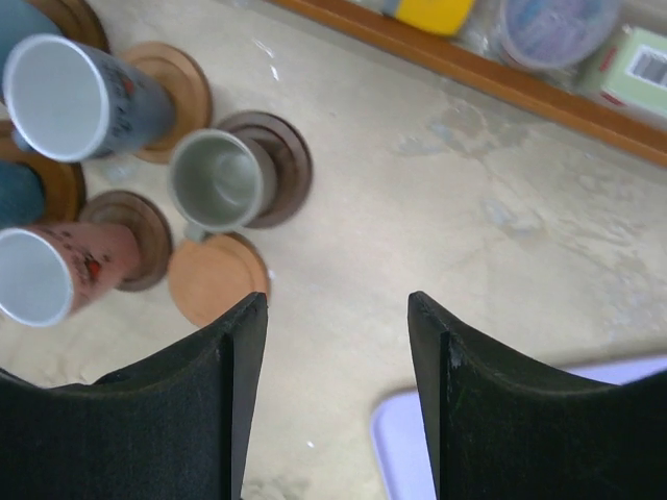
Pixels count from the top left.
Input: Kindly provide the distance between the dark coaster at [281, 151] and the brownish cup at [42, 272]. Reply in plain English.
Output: Close to 7.9 inches.
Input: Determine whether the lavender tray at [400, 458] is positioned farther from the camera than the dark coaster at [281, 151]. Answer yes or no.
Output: yes
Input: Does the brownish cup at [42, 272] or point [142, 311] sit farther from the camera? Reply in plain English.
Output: Point [142, 311].
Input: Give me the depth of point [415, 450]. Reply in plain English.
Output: Roughly 14.1 inches.
